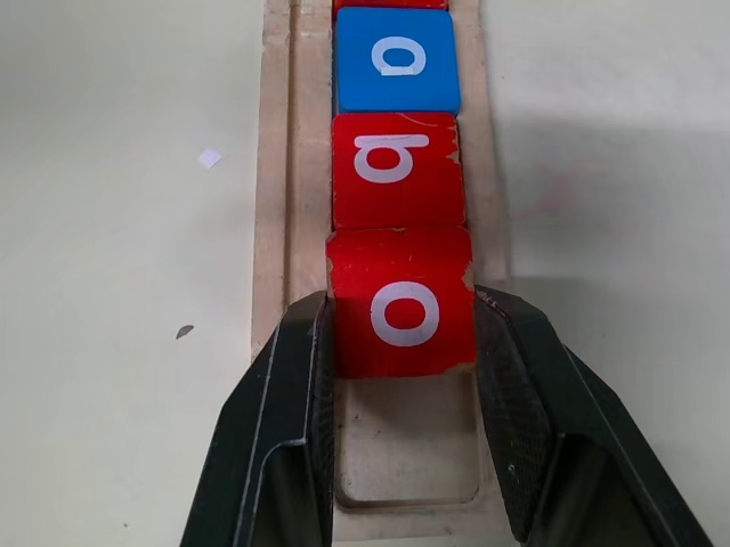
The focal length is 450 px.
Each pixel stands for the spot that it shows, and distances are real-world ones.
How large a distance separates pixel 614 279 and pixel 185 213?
0.113 metres

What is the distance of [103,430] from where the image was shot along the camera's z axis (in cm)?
10.4

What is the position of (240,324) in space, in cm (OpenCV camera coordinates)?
(-3.0, 1.2, 11.1)

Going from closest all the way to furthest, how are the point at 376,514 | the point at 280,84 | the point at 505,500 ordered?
the point at 505,500
the point at 376,514
the point at 280,84

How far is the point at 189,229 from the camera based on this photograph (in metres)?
0.116

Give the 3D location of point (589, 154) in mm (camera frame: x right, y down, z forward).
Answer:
(64, -34, 125)

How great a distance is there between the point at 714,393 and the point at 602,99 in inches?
3.34

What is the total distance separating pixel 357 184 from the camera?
0.350 feet

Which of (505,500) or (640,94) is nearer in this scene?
(505,500)

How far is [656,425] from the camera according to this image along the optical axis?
0.353 ft

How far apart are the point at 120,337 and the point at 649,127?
15.6cm

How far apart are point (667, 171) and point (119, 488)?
16.4 centimetres

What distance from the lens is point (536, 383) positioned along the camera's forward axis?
0.212ft

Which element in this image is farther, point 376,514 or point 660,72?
point 660,72

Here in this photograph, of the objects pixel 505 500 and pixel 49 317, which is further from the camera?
pixel 49 317

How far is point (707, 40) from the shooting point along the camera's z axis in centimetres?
13.8

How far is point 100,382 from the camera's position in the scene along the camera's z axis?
4.21 inches

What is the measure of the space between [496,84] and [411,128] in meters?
0.037

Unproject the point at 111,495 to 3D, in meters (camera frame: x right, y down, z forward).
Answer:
(-0.057, 0.050, 0.101)

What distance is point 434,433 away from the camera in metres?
0.103

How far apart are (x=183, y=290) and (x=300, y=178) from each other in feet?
0.134

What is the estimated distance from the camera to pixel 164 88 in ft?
0.410

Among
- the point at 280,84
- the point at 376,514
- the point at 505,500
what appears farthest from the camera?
the point at 280,84
